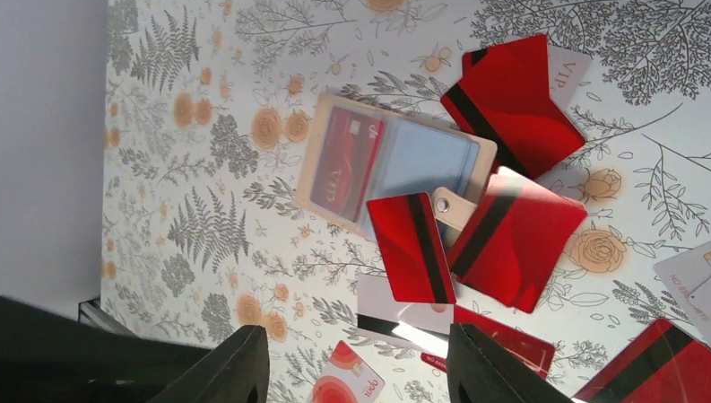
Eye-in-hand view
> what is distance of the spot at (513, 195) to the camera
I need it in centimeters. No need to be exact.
around 23 cm
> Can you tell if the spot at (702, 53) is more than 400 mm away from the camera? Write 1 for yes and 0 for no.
0
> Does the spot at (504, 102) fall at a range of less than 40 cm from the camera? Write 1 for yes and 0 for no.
1
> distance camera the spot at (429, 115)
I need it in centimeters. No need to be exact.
around 29 cm
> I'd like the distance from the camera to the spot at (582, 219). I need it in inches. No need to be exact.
around 8 in
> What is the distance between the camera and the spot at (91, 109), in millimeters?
around 598 mm
